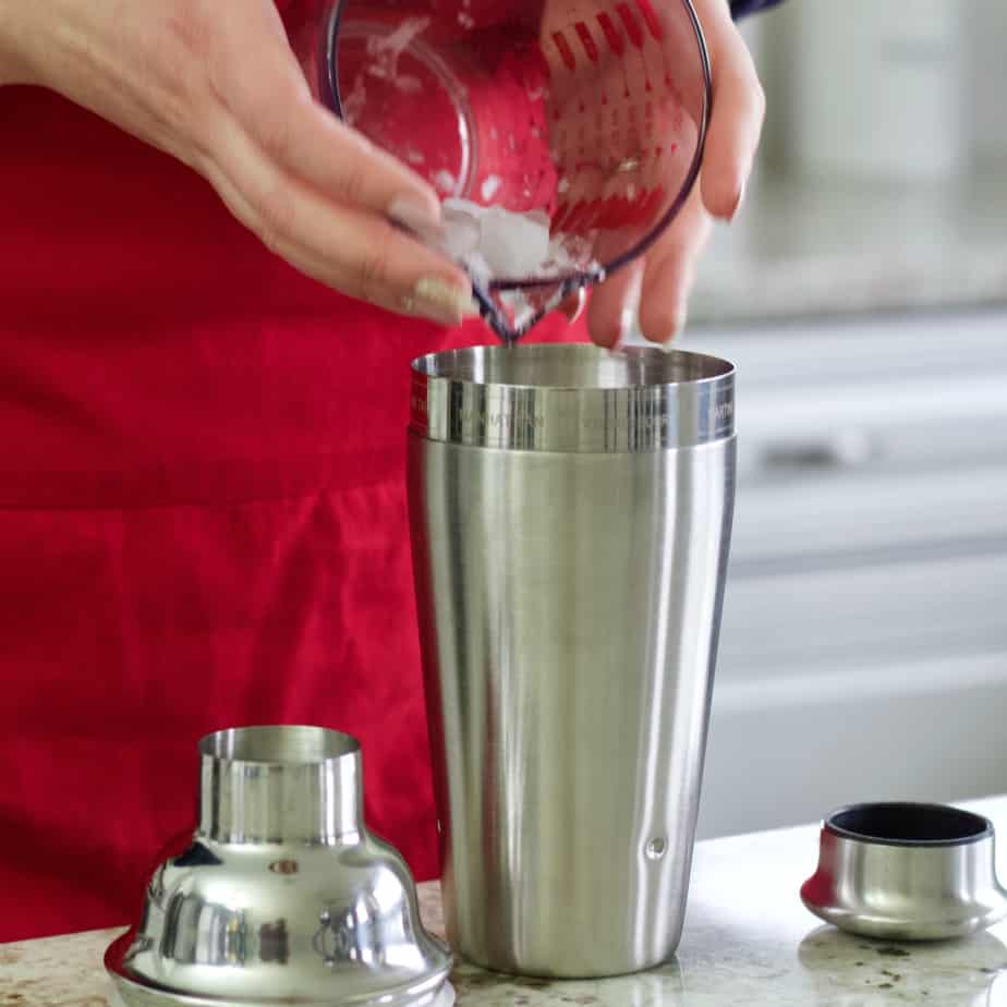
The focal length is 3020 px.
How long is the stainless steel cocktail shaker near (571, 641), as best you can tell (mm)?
~170 mm
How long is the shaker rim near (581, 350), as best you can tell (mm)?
~93 mm
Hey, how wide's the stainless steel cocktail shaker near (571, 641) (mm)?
~80 mm
